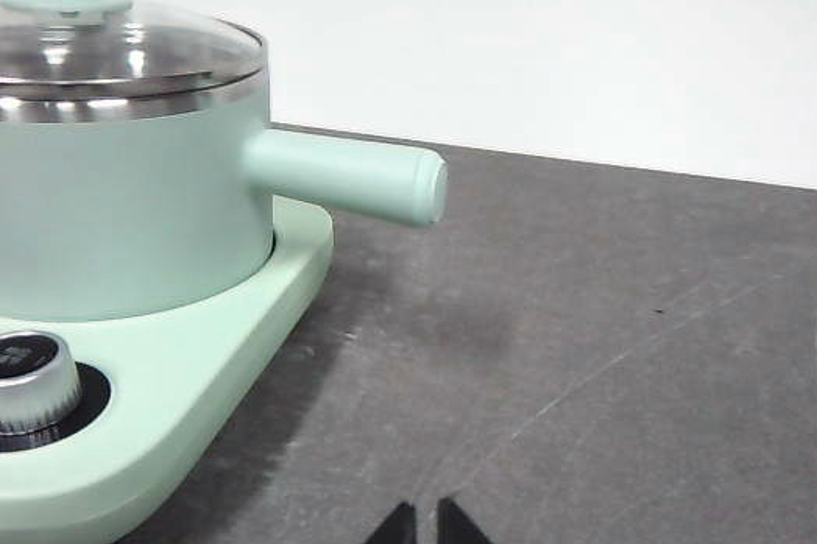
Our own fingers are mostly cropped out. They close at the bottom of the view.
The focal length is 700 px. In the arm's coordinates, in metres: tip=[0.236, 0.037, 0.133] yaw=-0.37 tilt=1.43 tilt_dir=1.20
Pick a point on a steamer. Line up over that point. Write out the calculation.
Steamer: pixel (92, 186)
Spot straight below the gripper: below the picture
Gap right in the picture ≈ -0.120 m
Gap up in the picture ≈ 0.160 m
Picture right, in the arm's axes = (cos(yaw), sin(yaw)) = (cos(-0.37), sin(-0.37)) = (0.932, -0.362)
Picture up, in the arm's axes = (-sin(yaw), cos(yaw)) = (0.362, 0.932)
Move = gap right · picture right + gap up · picture up = -0.120 · (0.932, -0.362) + 0.160 · (0.362, 0.932) = (-0.054, 0.193) m
New position = tip + move = (0.236, 0.037) + (-0.054, 0.193) = (0.182, 0.230) m
Distance to move = √((-0.054)² + 0.193²) = 0.200 m
Lined up before the move (within 0.02 m)? 0.200 ≥ 0.02, so no
